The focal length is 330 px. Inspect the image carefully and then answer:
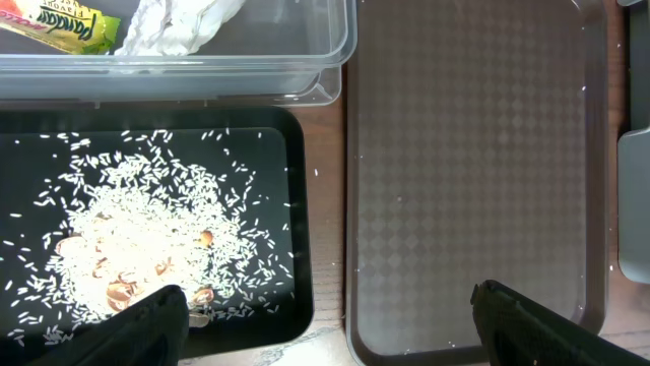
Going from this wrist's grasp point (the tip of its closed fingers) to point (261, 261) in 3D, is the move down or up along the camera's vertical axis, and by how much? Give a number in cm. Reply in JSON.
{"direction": "down", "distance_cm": 3.5}

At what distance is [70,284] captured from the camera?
0.256 m

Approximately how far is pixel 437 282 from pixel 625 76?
1.108ft

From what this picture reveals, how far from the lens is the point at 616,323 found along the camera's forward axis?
1.249ft

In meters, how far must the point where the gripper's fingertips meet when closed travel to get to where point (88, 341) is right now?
0.056

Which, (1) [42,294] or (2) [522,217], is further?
(2) [522,217]

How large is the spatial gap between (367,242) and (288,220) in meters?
0.077

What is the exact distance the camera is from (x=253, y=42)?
292mm

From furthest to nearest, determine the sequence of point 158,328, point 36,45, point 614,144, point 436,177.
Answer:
point 614,144, point 436,177, point 36,45, point 158,328

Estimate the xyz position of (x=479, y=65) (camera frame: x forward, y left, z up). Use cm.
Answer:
(34.4, -16.0, 12.4)

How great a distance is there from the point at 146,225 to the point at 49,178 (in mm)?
80

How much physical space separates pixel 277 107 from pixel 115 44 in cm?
13.4

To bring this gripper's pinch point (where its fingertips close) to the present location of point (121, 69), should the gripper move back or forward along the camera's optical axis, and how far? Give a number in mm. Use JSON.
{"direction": "forward", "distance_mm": 93}

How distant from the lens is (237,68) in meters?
0.198

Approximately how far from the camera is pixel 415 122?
327mm

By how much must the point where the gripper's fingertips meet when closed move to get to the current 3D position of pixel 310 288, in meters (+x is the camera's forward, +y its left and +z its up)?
(0.193, 0.014, -0.058)

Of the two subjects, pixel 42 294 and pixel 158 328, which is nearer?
pixel 158 328

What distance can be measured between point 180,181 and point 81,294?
115 millimetres

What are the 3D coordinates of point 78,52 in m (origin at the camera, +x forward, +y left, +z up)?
(0.247, 0.188, 0.099)

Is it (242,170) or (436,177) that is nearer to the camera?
(242,170)

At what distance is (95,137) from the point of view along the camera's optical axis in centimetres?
26.4

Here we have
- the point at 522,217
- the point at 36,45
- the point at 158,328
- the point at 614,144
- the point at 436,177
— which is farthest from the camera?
the point at 614,144

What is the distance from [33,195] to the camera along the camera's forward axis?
0.253m

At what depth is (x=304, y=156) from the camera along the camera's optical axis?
0.966 feet

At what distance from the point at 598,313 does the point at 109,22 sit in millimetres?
558

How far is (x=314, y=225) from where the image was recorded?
304 mm

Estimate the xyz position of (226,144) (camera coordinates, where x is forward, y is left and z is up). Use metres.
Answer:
(0.286, 0.087, 0.034)
